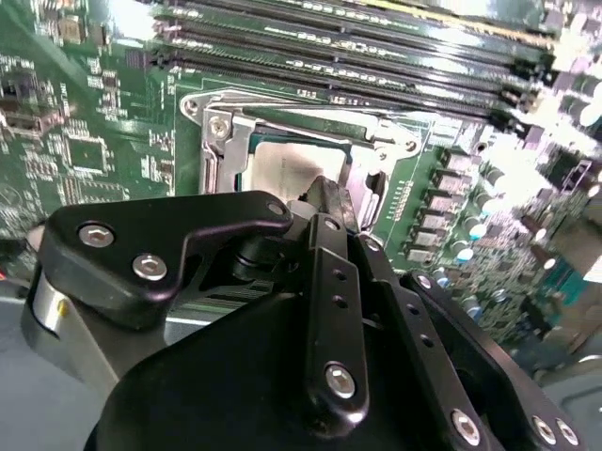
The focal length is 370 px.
From the lens, the spot at pixel column 124, row 87 is about 14.7cm away.
Taking depth into account, the motherboard seen at column 84, row 121 and the spot at pixel column 445, row 322 are 15.7cm apart.
In the depth comparison of the spot at pixel column 445, row 322 and the spot at pixel column 169, row 71, the closer one is the spot at pixel column 445, row 322.
